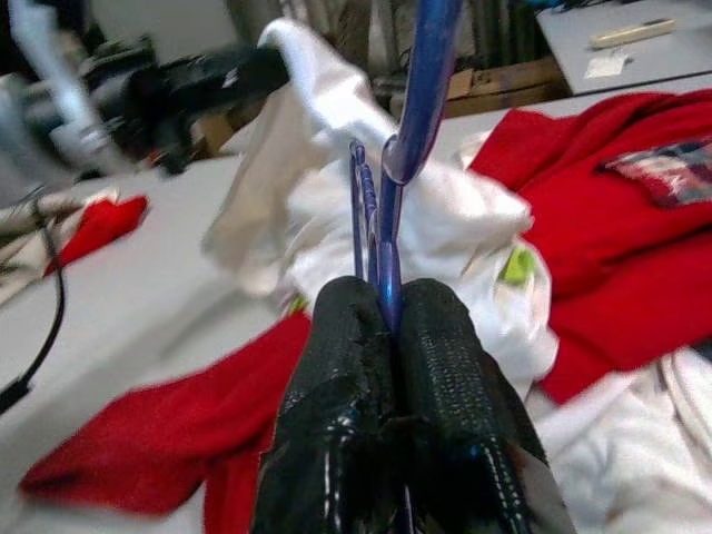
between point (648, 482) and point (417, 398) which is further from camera point (648, 482)
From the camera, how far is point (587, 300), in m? approximately 0.245 meters
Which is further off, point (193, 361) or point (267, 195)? point (193, 361)
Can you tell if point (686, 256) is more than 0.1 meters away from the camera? yes
